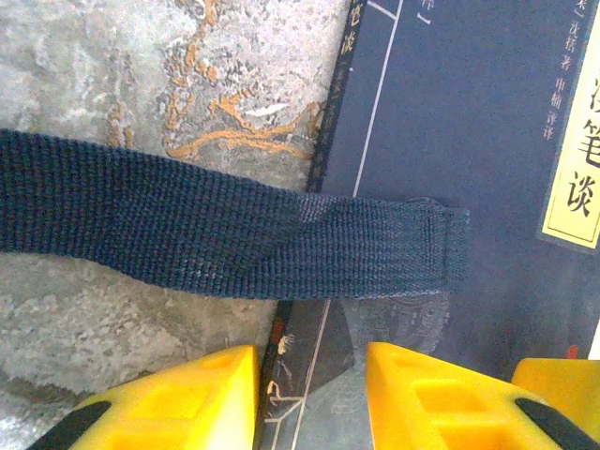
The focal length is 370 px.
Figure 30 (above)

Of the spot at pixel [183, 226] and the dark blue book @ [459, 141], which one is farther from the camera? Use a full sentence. Between the dark blue book @ [459, 141] and the spot at pixel [183, 226], the one lying at greater depth is the dark blue book @ [459, 141].
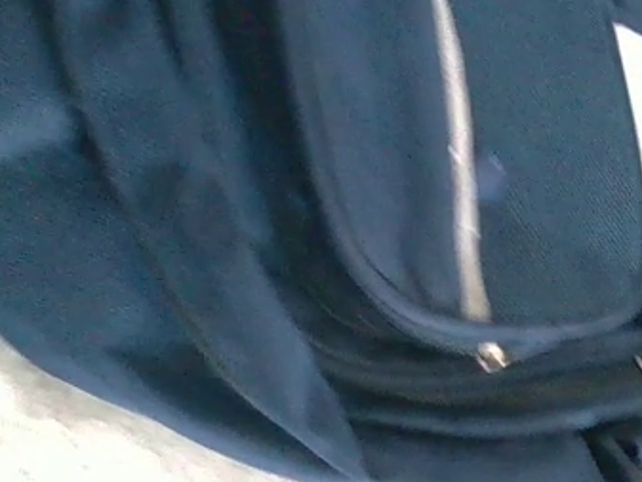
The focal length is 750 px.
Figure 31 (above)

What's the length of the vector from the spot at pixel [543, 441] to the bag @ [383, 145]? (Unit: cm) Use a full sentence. The estimated distance from the bag @ [383, 145] to the spot at pixel [543, 441] is 10.4 cm.
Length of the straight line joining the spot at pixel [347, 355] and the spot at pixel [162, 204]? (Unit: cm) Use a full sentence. The 3D distance between the spot at pixel [347, 355] and the spot at pixel [162, 204] comes to 6.4 cm.
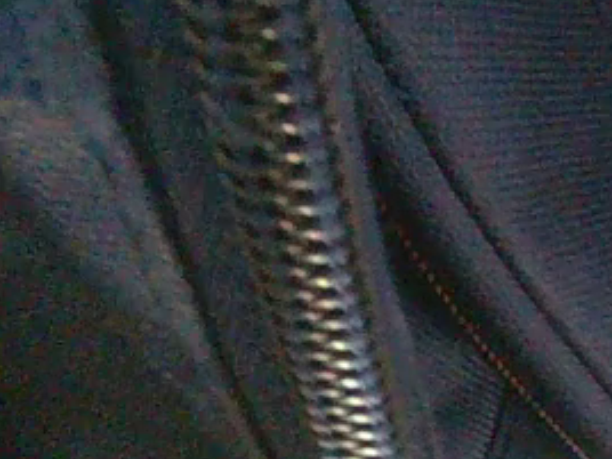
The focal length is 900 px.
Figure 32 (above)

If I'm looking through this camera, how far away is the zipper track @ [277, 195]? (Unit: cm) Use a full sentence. From the viewpoint of this photo, the zipper track @ [277, 195] is 6.2 cm away.
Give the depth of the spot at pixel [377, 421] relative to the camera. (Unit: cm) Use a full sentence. From the lens, the spot at pixel [377, 421] is about 7.0 cm away.
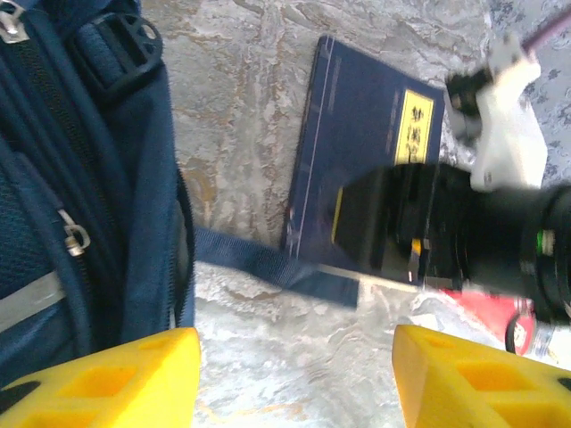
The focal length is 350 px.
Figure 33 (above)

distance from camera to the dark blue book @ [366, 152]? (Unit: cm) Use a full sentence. Along the camera's viewing axis, the dark blue book @ [366, 152] is 29.3 cm out.
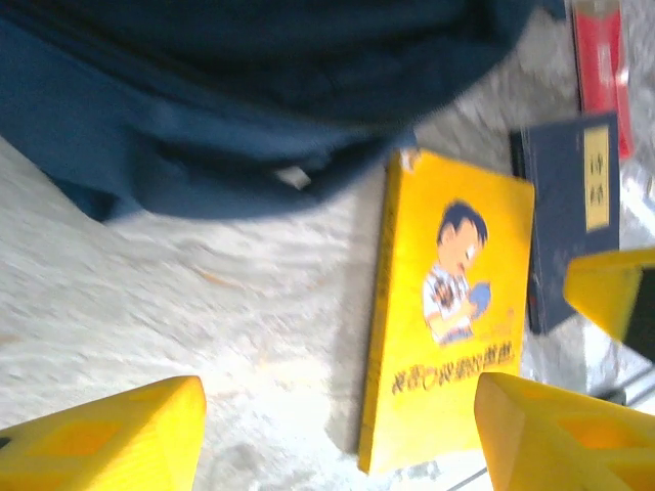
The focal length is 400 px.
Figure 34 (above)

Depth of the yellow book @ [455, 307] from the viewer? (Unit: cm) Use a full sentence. Seen from the camera, the yellow book @ [455, 307] lies at a depth of 28.8 cm.
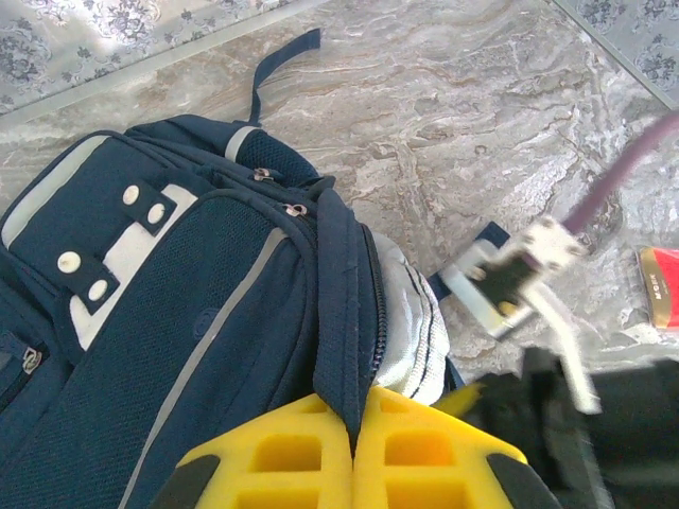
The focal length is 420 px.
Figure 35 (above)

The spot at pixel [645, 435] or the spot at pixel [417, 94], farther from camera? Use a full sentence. Measured from the camera, the farther of the spot at pixel [645, 435] and the spot at pixel [417, 94] is the spot at pixel [417, 94].
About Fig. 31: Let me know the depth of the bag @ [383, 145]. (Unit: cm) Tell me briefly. Measured from the camera, the bag @ [383, 145] is 19.9 cm away.
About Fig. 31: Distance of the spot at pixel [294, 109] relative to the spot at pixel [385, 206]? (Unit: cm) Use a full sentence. The distance separating the spot at pixel [385, 206] and the spot at pixel [294, 109] is roughly 3.3 cm.
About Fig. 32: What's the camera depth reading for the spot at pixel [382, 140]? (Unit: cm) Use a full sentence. The picture puts the spot at pixel [382, 140] at a depth of 7.0 cm.
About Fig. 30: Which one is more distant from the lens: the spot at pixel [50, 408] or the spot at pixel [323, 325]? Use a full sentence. Comparing the spot at pixel [323, 325] and the spot at pixel [50, 408], the more distant object is the spot at pixel [323, 325].
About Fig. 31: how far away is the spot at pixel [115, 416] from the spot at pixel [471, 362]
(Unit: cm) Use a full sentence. From the spot at pixel [471, 362] to the spot at pixel [115, 416] it is 10.1 cm.
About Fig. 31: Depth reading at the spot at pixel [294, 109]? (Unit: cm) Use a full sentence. From where the picture was taken, the spot at pixel [294, 109] is about 18.7 cm away.
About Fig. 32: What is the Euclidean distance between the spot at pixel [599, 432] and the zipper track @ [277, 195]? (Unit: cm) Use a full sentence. A straight line from the spot at pixel [599, 432] to the zipper track @ [277, 195] would be 4.8 cm long.
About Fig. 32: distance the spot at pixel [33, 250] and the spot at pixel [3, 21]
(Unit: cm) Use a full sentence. The spot at pixel [33, 250] and the spot at pixel [3, 21] are 1.9 cm apart.
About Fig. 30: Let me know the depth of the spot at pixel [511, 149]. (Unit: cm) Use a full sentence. The distance between the lens and the spot at pixel [511, 149] is 11.4 cm.
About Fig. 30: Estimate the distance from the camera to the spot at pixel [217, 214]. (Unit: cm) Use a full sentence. Seen from the camera, the spot at pixel [217, 214] lies at a depth of 7.1 cm.
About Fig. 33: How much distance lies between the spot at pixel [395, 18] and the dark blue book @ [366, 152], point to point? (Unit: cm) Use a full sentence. The estimated distance from the dark blue book @ [366, 152] to the spot at pixel [395, 18] is 15.3 cm.
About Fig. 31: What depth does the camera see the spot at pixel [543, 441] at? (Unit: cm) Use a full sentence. From where the picture was taken, the spot at pixel [543, 441] is about 22.1 cm away.
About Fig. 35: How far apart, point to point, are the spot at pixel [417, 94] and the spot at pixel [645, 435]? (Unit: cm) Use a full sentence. The Euclidean distance from the spot at pixel [417, 94] to the spot at pixel [645, 435] measures 39.8 cm.
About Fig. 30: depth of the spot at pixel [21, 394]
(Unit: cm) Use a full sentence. Looking through the camera, the spot at pixel [21, 394] is about 7.1 cm away.
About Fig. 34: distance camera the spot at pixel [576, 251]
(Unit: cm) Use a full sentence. The z-distance from the camera to the spot at pixel [576, 251] is 37.6 cm.
